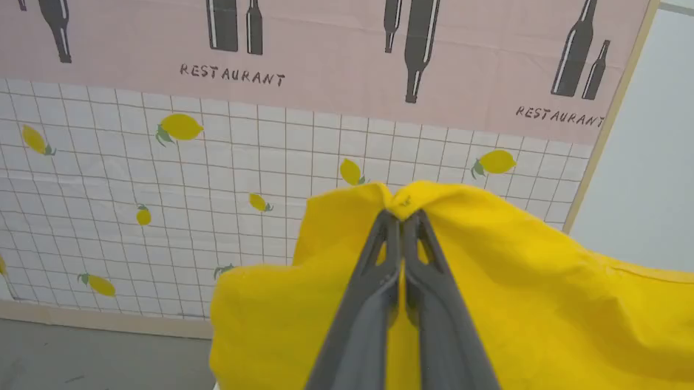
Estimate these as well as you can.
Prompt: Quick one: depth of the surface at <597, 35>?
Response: 564 millimetres.

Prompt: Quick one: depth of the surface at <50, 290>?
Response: 898 millimetres.

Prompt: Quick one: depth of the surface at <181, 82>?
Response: 644 millimetres.

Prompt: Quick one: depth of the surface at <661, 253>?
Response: 962 millimetres.

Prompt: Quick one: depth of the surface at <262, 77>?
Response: 633 millimetres.

